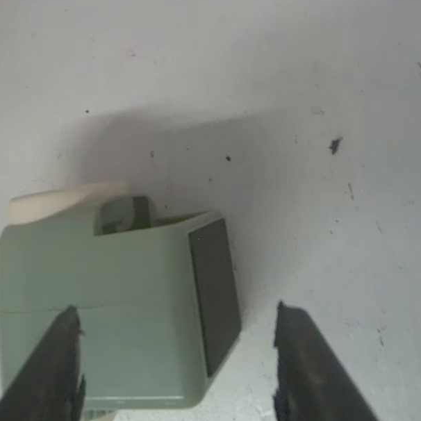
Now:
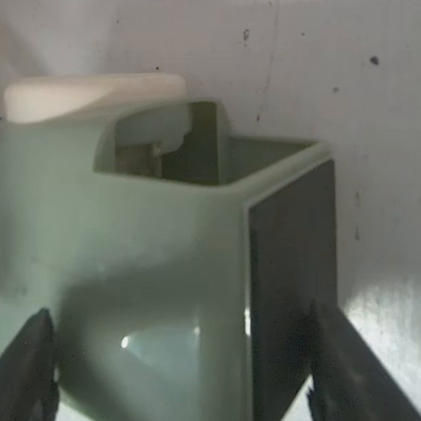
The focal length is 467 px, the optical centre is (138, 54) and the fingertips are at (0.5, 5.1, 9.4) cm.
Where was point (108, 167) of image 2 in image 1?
[100, 233]
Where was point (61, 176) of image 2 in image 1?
[69, 246]
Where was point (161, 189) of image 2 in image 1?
[139, 233]
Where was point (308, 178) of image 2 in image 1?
[214, 225]
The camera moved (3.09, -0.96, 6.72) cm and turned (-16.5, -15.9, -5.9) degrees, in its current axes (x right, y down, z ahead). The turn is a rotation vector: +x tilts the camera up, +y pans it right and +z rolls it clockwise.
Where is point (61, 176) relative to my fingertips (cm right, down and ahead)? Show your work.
Match in image 1: (69, 246)
Lens distortion: small
Without the rotation = (69, 246) rotated by (16.5, 15.9, 5.9) degrees = (189, 100)
Shift in x = 189 - 61 = 128 px
Pixels from centre = 189 - 138 = 51 px
Depth = (focal length * move right - pixels from centre * move ahead) / shift = (467 * 3.09 - 51 * 6.72) / 128 = (1443.03 - 342.72) / 128 = 1100.31 / 128 = 8.6 cm
Right of the camera = (x - centre x) * depth / focal length = (61 - 138) * 8.6 / 467 = -1.4 cm
Down from the camera = (y - centre y) * depth / focal length = (176 - 54) * 8.6 / 467 = 2.2 cm
From the fingertips = (right, down, depth) - fingertips = (-1.4, 2.2, 8.6) - (0.5, 5.1, 9.4) = (-1.9, -2.9, -0.8) cm
Between the fingers? no
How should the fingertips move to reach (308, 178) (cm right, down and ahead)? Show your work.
Match in image 1: (214, 225)
Lens distortion: small, but non-square pixels can throw off triangulation
Depth ≈ 9.7 cm
Right of the camera ≈ 3.5 cm
Down from the camera ≈ 2.4 cm
From the fingertips = (right, down, depth) - fingertips = (3.5, 2.4, 9.7) - (0.5, 5.1, 9.4) = (3.0, -2.7, 0.3) cm
Between the fingers? no
